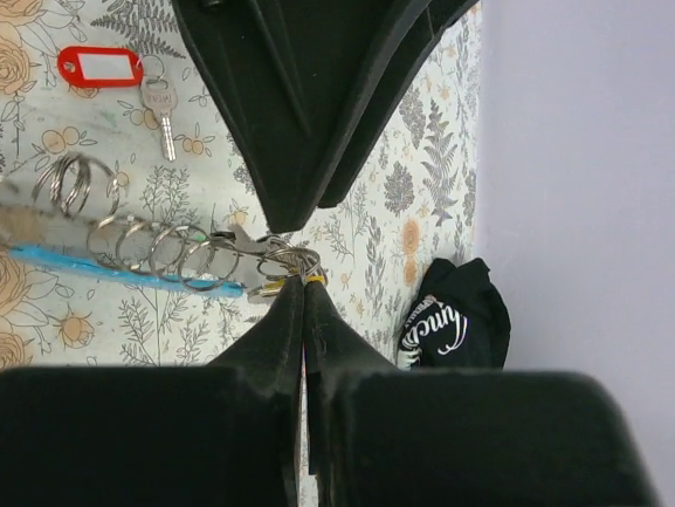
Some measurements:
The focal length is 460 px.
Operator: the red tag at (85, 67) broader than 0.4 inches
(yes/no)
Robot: yes
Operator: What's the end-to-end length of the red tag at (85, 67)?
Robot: about 1.8 inches
